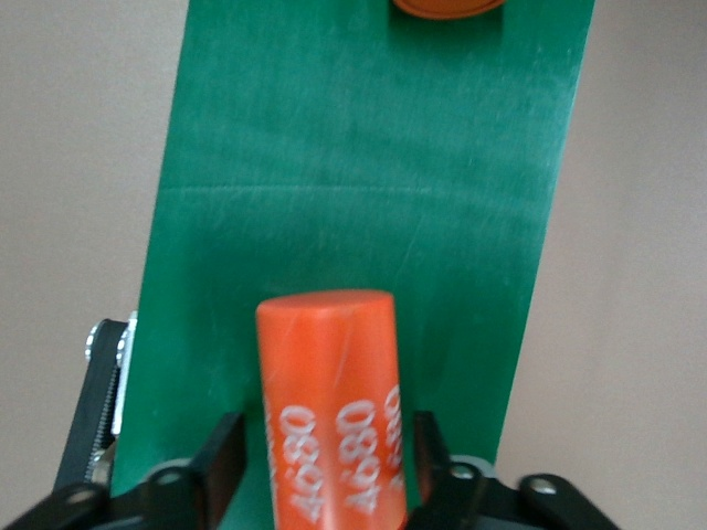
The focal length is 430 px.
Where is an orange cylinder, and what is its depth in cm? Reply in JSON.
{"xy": [328, 409], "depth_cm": 11.9}
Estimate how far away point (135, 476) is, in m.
0.159
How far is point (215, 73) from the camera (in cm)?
14.9
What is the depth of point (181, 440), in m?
0.163
